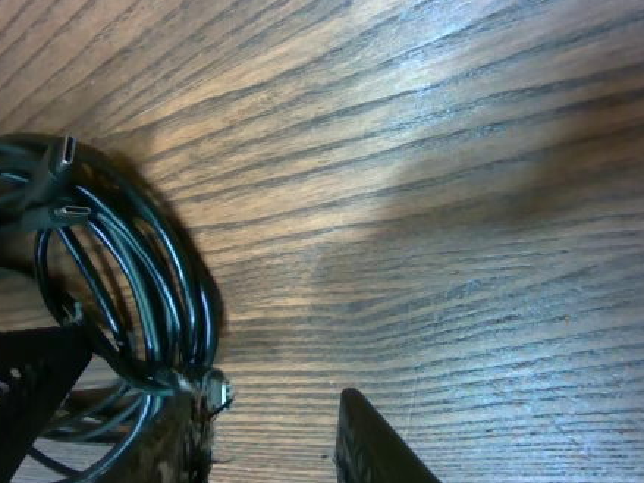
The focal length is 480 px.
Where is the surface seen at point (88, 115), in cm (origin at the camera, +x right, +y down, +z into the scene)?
(-7.7, -4.2, 15.0)

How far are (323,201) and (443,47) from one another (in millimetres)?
48

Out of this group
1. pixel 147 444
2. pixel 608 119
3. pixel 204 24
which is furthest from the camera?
pixel 204 24

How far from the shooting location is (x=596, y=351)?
0.387ft

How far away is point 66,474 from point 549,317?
229 mm

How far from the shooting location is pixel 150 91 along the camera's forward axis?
0.138m

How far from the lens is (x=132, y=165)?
15.0 cm

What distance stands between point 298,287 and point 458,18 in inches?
3.20

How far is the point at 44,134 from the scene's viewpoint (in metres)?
0.159

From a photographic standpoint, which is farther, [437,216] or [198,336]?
[198,336]

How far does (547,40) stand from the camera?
0.328 ft

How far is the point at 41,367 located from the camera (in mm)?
155

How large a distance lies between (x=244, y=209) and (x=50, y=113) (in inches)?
3.15

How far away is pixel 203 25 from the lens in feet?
0.409

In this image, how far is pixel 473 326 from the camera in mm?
127

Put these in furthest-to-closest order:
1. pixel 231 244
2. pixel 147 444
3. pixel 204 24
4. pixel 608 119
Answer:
pixel 231 244, pixel 204 24, pixel 608 119, pixel 147 444

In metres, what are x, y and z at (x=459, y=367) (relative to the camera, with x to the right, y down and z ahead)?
(0.037, 0.034, 0.133)

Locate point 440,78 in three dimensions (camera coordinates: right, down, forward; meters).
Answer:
(0.026, -0.037, 0.109)

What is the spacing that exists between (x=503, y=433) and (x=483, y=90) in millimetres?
91

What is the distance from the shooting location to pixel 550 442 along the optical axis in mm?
130

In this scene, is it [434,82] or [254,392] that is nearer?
[434,82]

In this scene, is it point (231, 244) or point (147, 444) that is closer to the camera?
point (147, 444)

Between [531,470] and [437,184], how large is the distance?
84 millimetres
